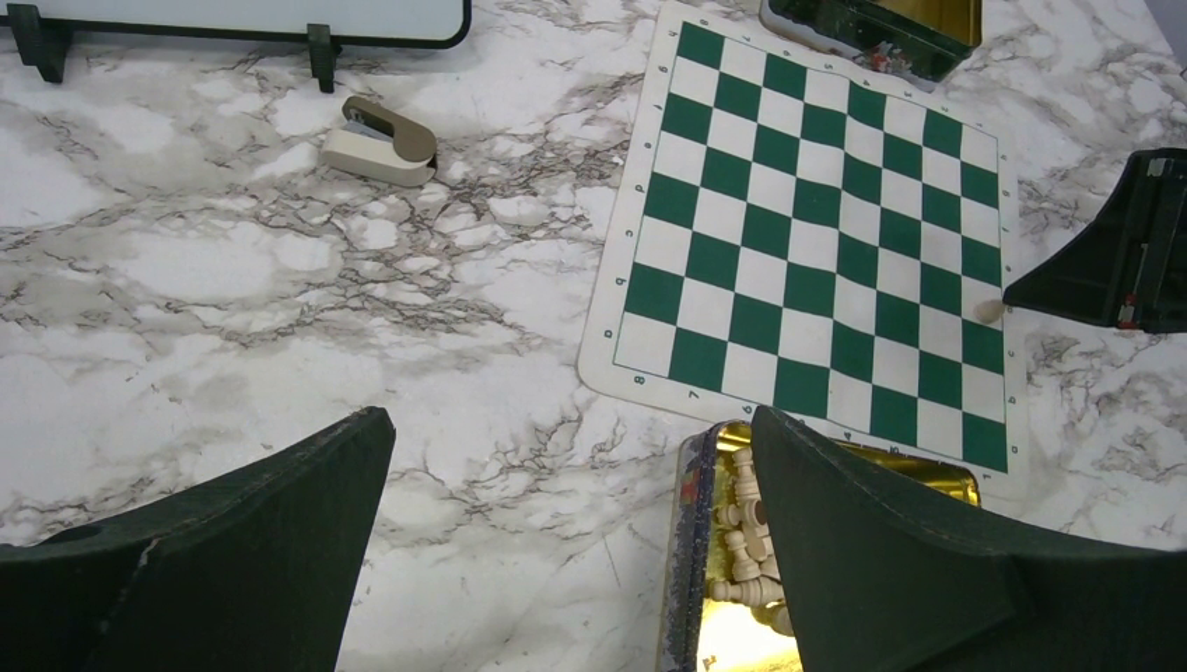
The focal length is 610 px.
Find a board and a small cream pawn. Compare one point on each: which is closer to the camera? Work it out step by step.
Board: at (813, 220), depth ≈ 45.2 cm
Small cream pawn: at (743, 570), depth ≈ 34.3 cm
Comparison: 34.3 < 45.2
Closer to the camera: small cream pawn
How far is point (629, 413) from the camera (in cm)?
37.6
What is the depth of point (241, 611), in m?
0.085
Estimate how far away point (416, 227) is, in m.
0.381
